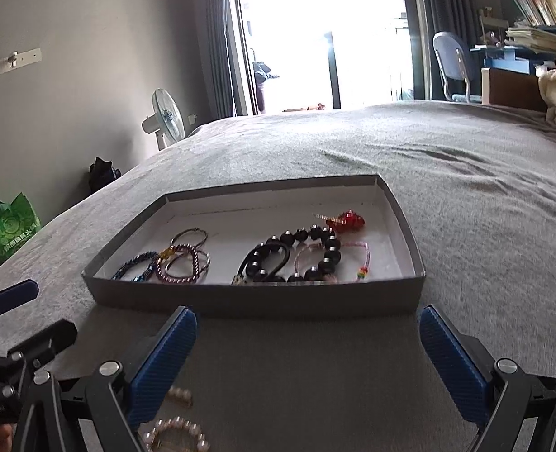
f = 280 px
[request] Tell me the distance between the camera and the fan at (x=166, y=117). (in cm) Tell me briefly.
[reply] About 168.3 cm from the camera.
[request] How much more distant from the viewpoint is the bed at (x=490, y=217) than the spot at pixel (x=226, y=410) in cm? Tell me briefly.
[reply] 11.7 cm farther.
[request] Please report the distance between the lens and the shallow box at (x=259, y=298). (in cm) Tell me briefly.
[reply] Around 18.2 cm.
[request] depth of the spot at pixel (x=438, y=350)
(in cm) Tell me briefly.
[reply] Looks like 8.2 cm.
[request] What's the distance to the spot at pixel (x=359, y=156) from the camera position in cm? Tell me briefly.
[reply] Looks like 50.2 cm.
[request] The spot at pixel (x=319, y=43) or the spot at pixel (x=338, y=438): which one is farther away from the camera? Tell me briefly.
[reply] Looks like the spot at pixel (x=319, y=43).
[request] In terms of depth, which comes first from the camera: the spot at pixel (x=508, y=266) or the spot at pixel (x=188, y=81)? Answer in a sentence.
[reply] The spot at pixel (x=508, y=266) sits closer.
